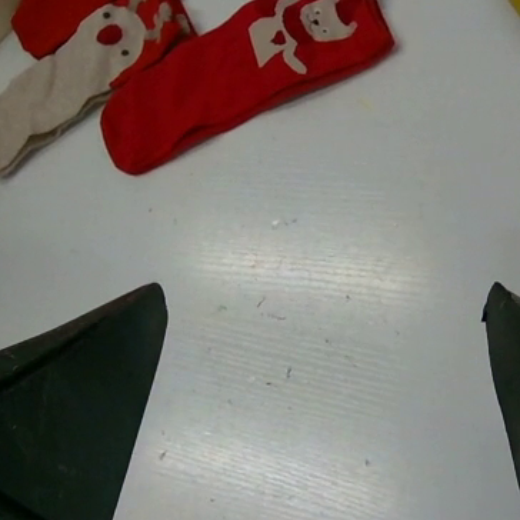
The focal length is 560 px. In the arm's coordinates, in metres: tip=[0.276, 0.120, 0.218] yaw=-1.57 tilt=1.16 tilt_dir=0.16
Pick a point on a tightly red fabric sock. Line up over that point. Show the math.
Tightly red fabric sock: at (307, 35)
Where the gripper would land: (455, 346)
Offset right in the image ≈ -0.091 m
Offset up in the image ≈ 0.218 m
Image right, in the arm's axes = (cos(yaw), sin(yaw)) = (cos(-1.57), sin(-1.57)) = (0.001, -1.000)
Image up, in the arm's axes = (-sin(yaw), cos(yaw)) = (1.000, 0.001)
Move = offset right × image right + offset up × image up = -0.091 × (0.001, -1.000) + 0.218 × (1.000, 0.001) = (0.218, 0.091) m
Goal = tip + move = (0.276, 0.120) + (0.218, 0.091) = (0.494, 0.211) m
Length of the move = √(0.218² + 0.091²) = 0.236 m
Lined up already (within 0.02 m)? 0.236 ≥ 0.02, so no
